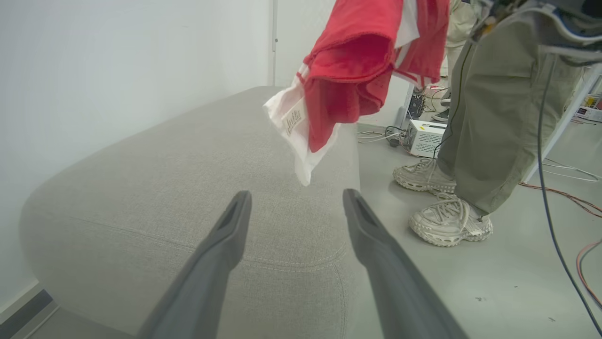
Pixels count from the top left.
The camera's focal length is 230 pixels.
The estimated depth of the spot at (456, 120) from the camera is 73.1 cm.
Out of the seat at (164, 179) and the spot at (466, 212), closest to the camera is the seat at (164, 179).
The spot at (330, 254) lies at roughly 28.6 cm from the camera.
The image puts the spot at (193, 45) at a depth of 82.3 cm.
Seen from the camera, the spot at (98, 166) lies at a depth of 36.9 cm.
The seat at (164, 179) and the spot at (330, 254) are 27.2 cm apart.
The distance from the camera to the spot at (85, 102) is 51.5 cm.
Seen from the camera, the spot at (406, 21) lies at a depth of 19.6 cm.
